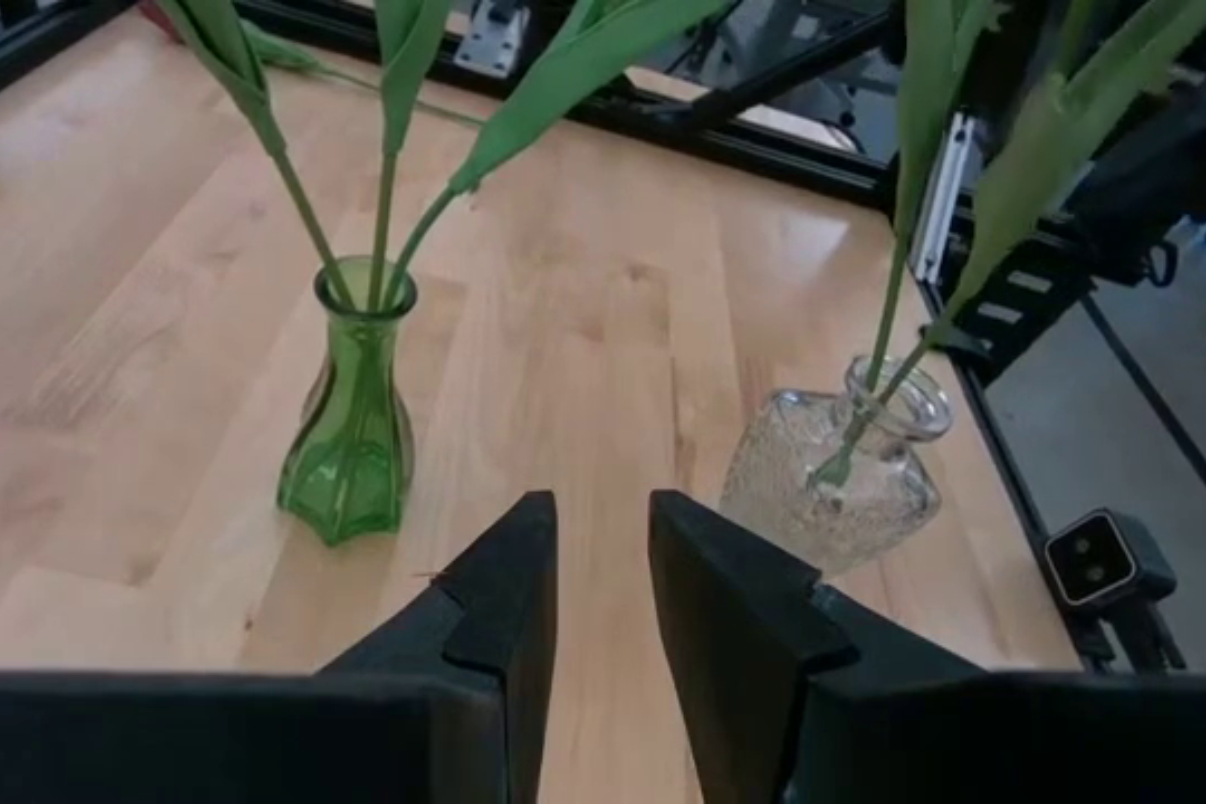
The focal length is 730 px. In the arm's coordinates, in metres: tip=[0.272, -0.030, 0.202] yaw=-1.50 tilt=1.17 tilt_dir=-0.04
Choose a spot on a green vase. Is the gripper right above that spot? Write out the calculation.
Green vase: at (353, 403)
Going straight down, the gripper lands: below the image
Error right in the image ~ -0.054 m
Error up in the image ~ 0.147 m
Image right, in the arm's axes = (cos(yaw), sin(yaw)) = (cos(-1.50), sin(-1.50)) = (0.071, -0.997)
Image up, in the arm's axes = (-sin(yaw), cos(yaw)) = (0.997, 0.071)
Move = error right * image right + error up * image up = -0.054 * (0.071, -0.997) + 0.147 * (0.997, 0.071) = (0.143, 0.064) m
Goal = tip + move = (0.272, -0.030) + (0.143, 0.064) = (0.415, 0.034) m
Distance to move = sqrt(0.143**2 + 0.064**2) = 0.157 m
Lined up (within 0.02 m)? 0.157 >= 0.02, so no
